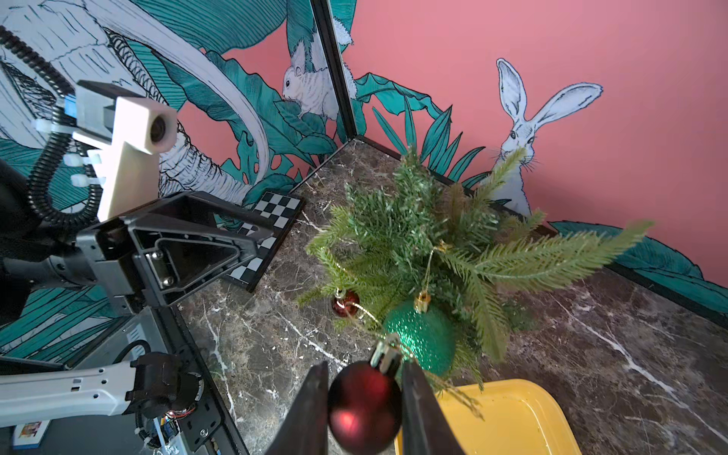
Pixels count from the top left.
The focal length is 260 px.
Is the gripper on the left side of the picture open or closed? The gripper on the left is open.
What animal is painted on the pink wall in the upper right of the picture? A white rabbit or hare
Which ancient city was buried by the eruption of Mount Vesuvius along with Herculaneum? Pompeii
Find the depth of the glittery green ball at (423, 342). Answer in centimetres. 17.8
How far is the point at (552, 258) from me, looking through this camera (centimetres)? 18.1
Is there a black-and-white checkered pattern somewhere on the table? Yes, there is a black-and-white checkered board on the table.
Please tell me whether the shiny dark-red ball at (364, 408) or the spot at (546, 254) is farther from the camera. spot at (546, 254)
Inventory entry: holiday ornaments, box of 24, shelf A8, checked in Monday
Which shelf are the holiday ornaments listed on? Shelf A8
